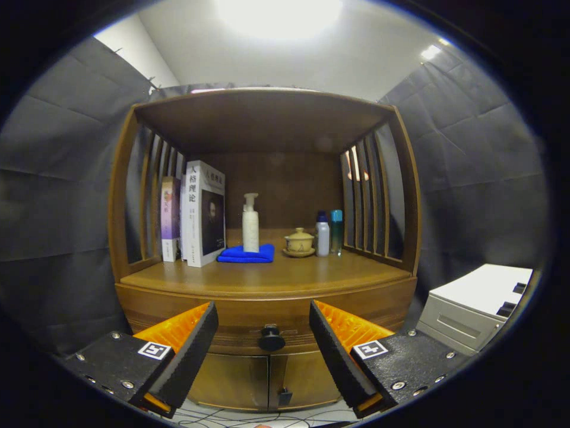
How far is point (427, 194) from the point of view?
2.962ft

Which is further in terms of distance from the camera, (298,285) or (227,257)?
(227,257)

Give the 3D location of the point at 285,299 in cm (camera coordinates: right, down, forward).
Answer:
(0.3, 14.2, 26.0)

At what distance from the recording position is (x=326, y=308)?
13.1 cm

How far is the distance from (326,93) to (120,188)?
1.517 feet

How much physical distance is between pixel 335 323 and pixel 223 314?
207 mm

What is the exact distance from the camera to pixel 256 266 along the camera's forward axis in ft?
1.43

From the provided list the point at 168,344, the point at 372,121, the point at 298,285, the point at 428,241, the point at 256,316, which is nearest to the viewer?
the point at 168,344

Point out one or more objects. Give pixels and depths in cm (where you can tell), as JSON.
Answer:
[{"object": "closed drawer", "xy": [233, 314], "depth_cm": 24.6}, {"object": "folded blue cloth", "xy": [247, 257], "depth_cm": 47.6}, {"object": "white box", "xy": [476, 307]}, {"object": "white pump bottle", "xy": [250, 223], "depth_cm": 58.3}, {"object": "countertop stand books", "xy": [202, 213], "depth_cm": 44.8}, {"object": "round black knob", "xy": [271, 338], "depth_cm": 21.0}]

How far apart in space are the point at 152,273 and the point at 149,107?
1.348ft

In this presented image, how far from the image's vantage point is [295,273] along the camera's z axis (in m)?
0.37

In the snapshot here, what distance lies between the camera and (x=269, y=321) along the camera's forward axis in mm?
252

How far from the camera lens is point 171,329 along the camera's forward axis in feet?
0.27

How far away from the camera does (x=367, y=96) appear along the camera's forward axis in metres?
1.16

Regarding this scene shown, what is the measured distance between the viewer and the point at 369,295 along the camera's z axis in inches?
10.88

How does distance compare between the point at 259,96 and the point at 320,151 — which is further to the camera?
the point at 320,151

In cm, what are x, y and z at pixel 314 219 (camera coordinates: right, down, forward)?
(11.4, 2.4, 72.7)

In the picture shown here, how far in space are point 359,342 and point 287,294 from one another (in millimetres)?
207
